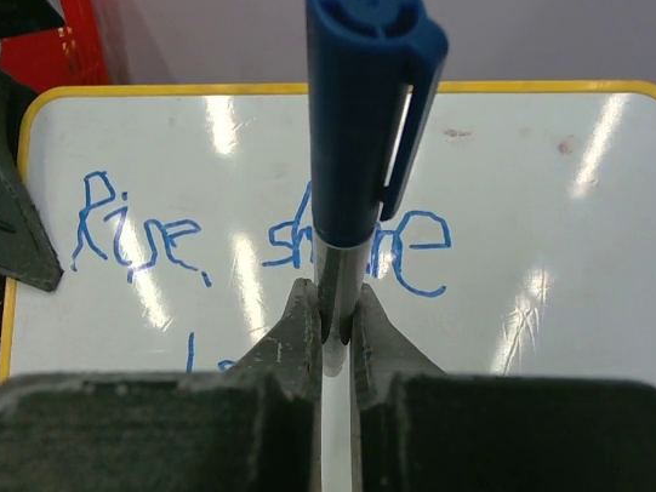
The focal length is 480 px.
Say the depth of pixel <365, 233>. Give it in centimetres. approximately 7.7 cm
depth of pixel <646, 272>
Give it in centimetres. approximately 22.0 cm
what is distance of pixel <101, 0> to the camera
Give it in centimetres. approximately 66.0 cm
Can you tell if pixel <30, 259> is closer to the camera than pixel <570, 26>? yes
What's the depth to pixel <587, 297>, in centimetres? approximately 22.4 cm
